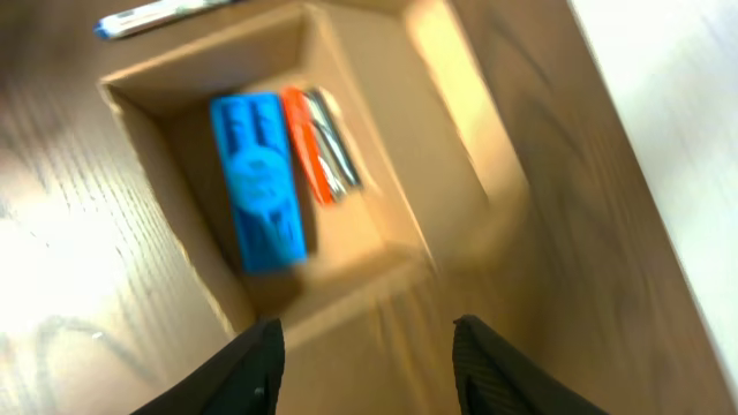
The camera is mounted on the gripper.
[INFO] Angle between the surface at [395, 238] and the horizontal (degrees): 89
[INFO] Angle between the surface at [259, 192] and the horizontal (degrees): 1
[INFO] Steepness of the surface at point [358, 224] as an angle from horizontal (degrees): 3
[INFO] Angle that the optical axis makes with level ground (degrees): 77
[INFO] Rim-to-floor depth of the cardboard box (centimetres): 9.5
